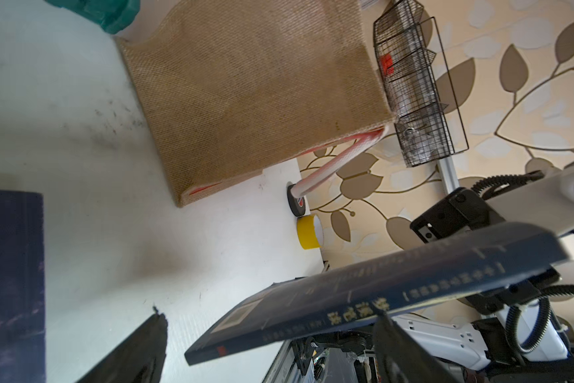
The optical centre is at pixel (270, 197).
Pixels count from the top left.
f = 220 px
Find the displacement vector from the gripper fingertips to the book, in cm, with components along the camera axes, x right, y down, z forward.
(4.1, -1.2, 0.0)
